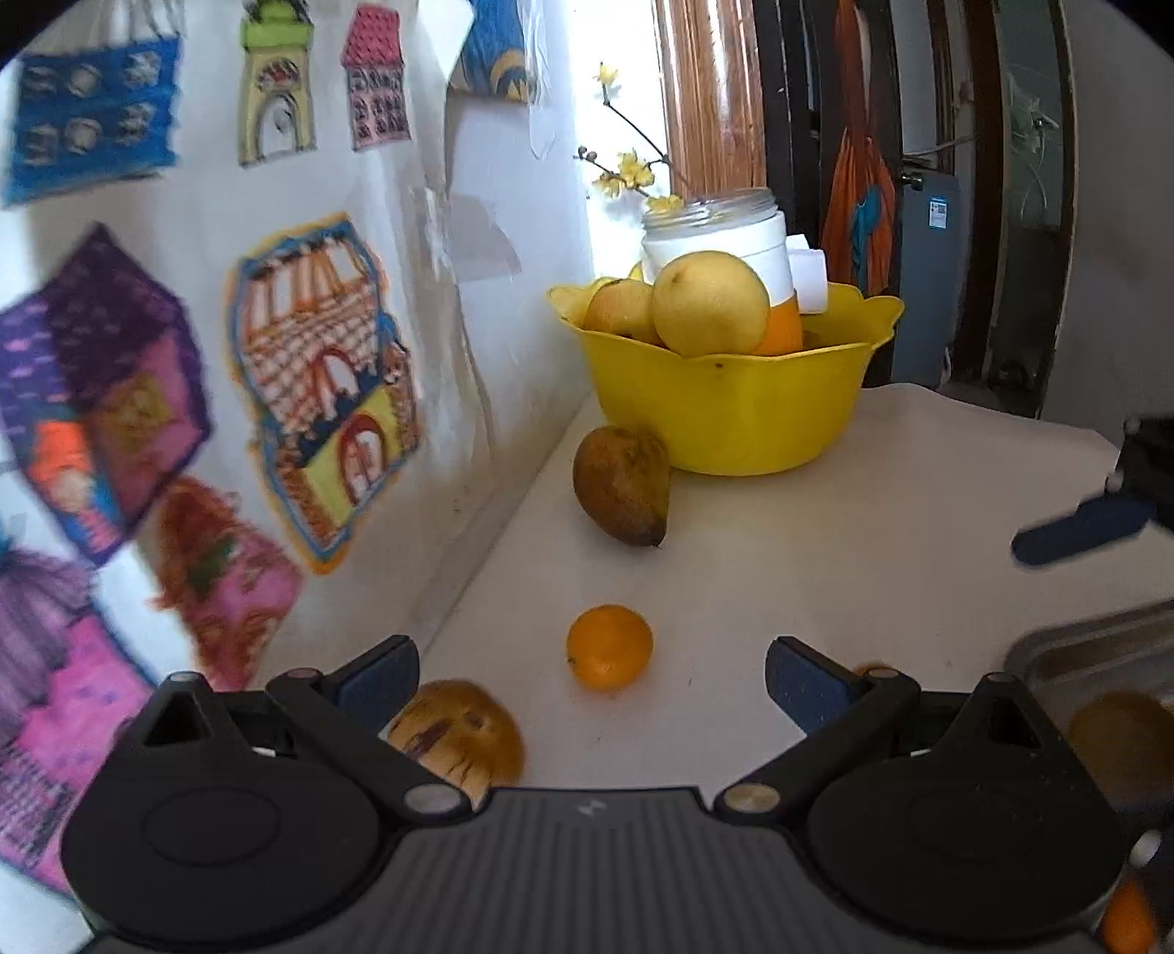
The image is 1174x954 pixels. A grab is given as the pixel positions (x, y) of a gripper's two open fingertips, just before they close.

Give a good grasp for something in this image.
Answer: [[544, 667], [680, 655]]

